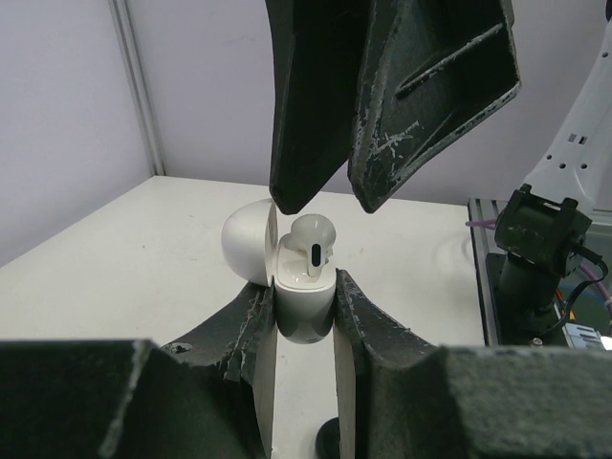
I'd like the distance from the camera to the white charging case @ x=304, y=320. Answer in a sentence.

That's 11.9 centimeters.

Where along the depth axis is the surface at x=461, y=213, counting from the camera? Answer in a sentence.

The camera is 68.6 centimeters from the surface at x=461, y=213.

What's the additional depth of the surface at x=51, y=202 compared with the surface at x=479, y=283? Tell me briefly.

About 15.3 centimeters.

The surface at x=298, y=424 vs the surface at x=76, y=388: how much deeper into the scene is the first? Answer in a sentence.

Depth difference is 31.3 centimeters.

Work out how far the surface at x=260, y=363 is from the camera's viewpoint. Answer in a sentence.

That's 9.1 centimeters.

Depth estimate for the surface at x=335, y=93, please. Tell me briefly.

15.3 centimeters.

